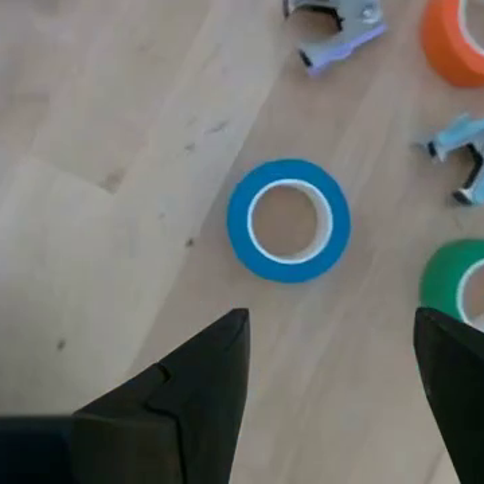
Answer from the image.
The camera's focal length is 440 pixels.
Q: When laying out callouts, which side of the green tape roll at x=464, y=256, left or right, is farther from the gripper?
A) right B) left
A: A)
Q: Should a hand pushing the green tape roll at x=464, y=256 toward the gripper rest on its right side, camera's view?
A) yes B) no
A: A)
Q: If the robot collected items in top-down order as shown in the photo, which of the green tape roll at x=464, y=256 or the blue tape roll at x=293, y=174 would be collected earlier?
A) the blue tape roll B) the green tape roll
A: A)
